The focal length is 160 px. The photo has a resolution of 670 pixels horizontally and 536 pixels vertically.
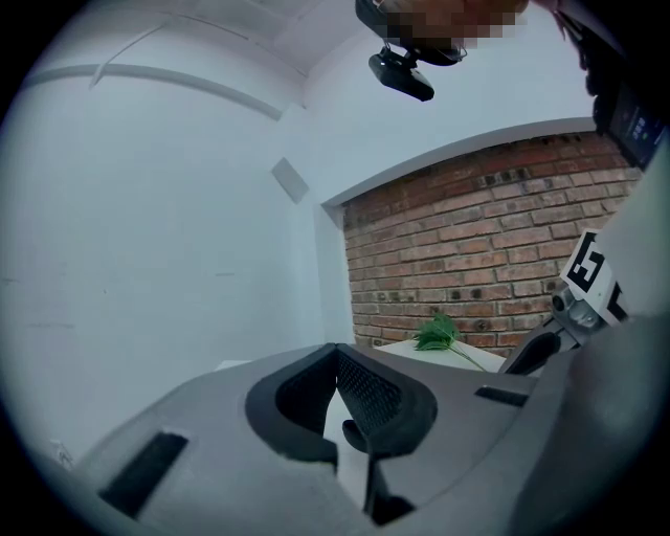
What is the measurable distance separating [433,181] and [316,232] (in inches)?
22.77

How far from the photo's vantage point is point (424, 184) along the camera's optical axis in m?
0.58

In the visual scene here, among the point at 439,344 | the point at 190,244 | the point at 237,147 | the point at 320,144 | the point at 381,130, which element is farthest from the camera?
the point at 320,144

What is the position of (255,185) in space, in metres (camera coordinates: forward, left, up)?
(0.694, 0.391, 0.412)

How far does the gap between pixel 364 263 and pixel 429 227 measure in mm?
345

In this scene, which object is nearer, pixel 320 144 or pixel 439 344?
pixel 439 344

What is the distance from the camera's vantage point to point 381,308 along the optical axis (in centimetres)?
71.9

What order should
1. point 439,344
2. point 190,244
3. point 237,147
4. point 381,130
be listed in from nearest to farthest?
point 439,344, point 190,244, point 381,130, point 237,147

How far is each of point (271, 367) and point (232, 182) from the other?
828mm

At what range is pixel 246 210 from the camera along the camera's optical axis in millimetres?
651

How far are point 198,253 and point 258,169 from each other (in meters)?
0.53

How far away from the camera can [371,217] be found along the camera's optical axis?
30.01 inches

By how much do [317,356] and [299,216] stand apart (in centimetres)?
82.3

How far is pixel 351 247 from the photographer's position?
2.784ft

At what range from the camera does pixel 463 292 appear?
486mm

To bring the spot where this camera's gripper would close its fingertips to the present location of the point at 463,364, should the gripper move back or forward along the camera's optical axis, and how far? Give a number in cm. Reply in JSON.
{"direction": "forward", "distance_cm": 18.6}

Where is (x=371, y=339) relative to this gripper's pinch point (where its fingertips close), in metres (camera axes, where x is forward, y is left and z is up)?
(0.643, -0.181, -0.315)

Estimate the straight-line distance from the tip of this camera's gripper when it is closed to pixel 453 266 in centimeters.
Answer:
60.3

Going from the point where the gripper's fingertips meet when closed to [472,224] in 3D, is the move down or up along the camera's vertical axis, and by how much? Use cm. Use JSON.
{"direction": "up", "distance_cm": 21.3}

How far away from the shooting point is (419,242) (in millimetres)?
606

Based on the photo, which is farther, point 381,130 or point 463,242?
point 381,130

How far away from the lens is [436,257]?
561 mm

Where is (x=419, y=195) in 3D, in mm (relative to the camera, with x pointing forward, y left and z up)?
(597, -366, 312)

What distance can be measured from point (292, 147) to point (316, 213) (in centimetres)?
39.8

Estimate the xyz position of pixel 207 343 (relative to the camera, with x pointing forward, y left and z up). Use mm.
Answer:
(463, 471, -285)

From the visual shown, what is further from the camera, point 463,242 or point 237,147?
point 237,147

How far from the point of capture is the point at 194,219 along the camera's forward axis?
486 millimetres
